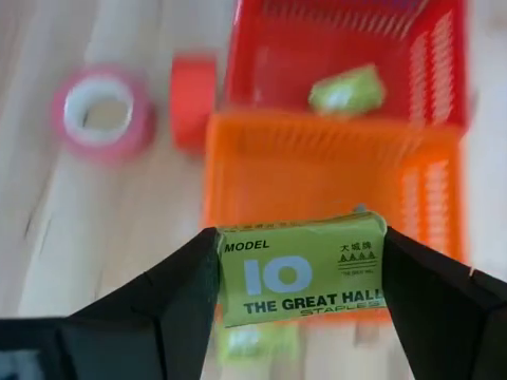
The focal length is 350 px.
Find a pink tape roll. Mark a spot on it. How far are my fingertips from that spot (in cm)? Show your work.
Where the fingertips would meet: at (305, 249), depth ≈ 10.9 cm
Pink tape roll: at (100, 83), depth ≈ 24.0 cm
Forward = object depth − fingertip depth = 24.0 − 10.9 = 13.1 cm
Right of the fingertips ≈ -13.1 cm
Down from the fingertips ≈ -9.4 cm
Straight-line distance = √(forward² + right² + down²) = √(13.1² + (-13.1)² + (-9.4)²) = 20.8 cm
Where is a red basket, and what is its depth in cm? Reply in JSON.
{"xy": [302, 40], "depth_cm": 26.8}
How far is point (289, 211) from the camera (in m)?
0.25
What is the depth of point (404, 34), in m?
0.27
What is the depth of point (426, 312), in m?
0.08
